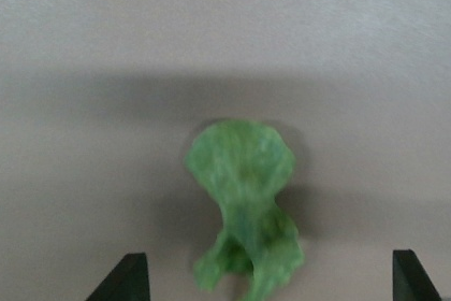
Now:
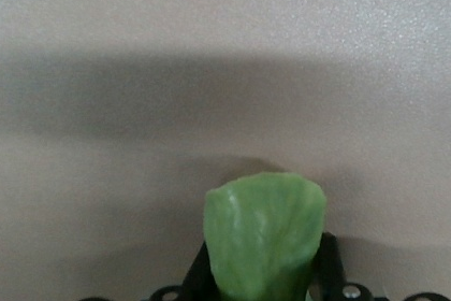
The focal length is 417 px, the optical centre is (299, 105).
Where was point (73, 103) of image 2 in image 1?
[129, 83]
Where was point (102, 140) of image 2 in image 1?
[147, 104]
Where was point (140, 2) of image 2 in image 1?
[165, 24]
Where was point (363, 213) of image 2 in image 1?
[299, 140]
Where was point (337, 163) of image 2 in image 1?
[282, 111]
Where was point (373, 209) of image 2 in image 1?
[305, 137]
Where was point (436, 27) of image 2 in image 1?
[334, 29]
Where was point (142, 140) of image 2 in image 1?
[169, 103]
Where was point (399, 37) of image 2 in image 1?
[313, 36]
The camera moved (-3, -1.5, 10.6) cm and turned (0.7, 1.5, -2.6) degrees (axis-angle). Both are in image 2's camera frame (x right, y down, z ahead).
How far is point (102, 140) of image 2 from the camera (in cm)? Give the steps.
Match in image 1: (147, 104)
Lens distortion: small
Corrected for the turn = (147, 104) rotated by (-0.7, -1.5, 2.6) degrees = (135, 102)
Disparity in y = 102 - 140 = -38 px
Pixels from centre = 102 - 105 = -3 px
Depth = (focal length * move down - pixels from centre * move ahead) / disparity = (417 * (-1.5) - (-3) * 10.6) / (-38) = (-625.5 - (-31.8)) / (-38) = -593.7 / (-38) = 15.6 cm
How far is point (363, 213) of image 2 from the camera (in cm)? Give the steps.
Match in image 1: (299, 140)
Lens distortion: small
Corrected for the turn = (299, 140) rotated by (-0.7, -1.5, 2.6) degrees = (286, 145)
Disparity in x = 286 - 363 = -77 px
Pixels from centre = 286 - 299 = -13 px
Depth = (focal length * move right - pixels from centre * move ahead) / disparity = (417 * (-3) - (-13) * 10.6) / (-77) = (-1251 - (-137.8)) / (-77) = -1113.2 / (-77) = 14.5 cm
